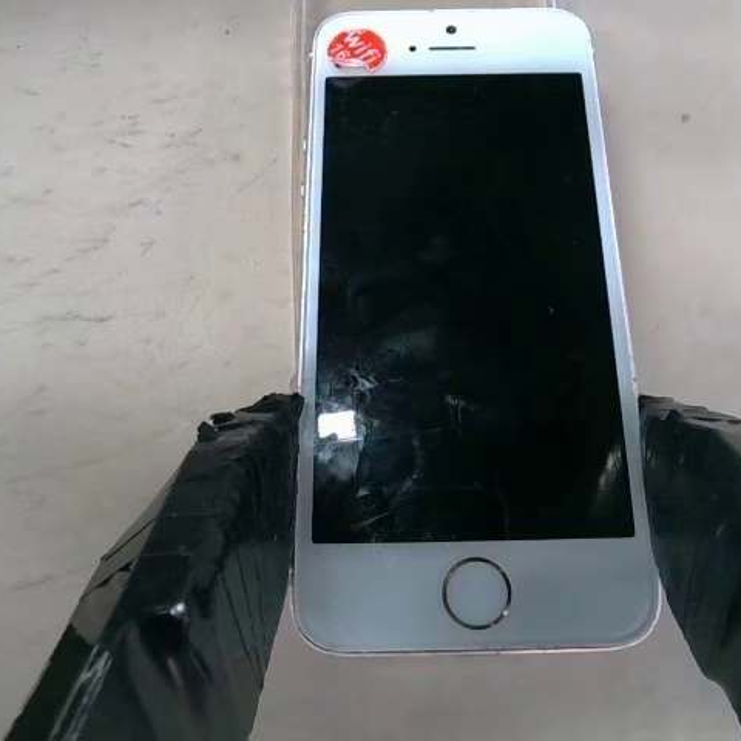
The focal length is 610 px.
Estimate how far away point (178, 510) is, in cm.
6.5
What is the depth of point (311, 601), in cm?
9.2
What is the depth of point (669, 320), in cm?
12.3
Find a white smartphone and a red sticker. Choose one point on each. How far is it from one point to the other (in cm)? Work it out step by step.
White smartphone: at (471, 521), depth: about 9.5 cm
Red sticker: at (358, 47), depth: about 11.9 cm
Offset across the image: about 8.9 cm
Depth offset = 11.9 - 9.5 = 2.4 cm
Total distance = sqrt(offset across the image^2 + depth offset^2) = sqrt(8.9^2 + 2.4^2) = 9.2 cm
